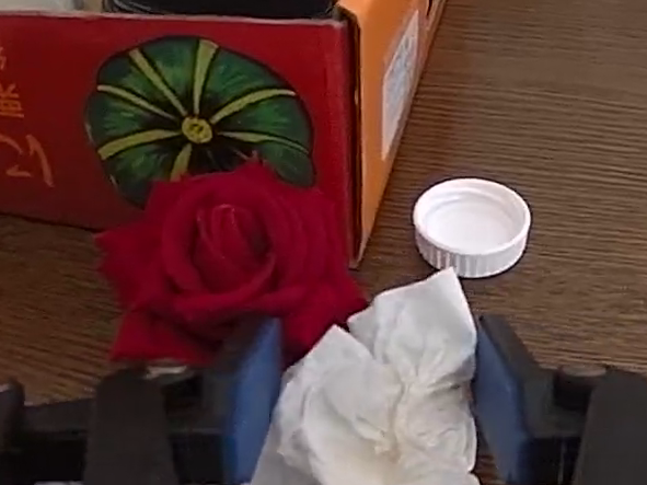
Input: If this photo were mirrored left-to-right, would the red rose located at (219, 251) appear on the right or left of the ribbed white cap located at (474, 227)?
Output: Right
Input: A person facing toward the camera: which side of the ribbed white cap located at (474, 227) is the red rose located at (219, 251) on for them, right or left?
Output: Right
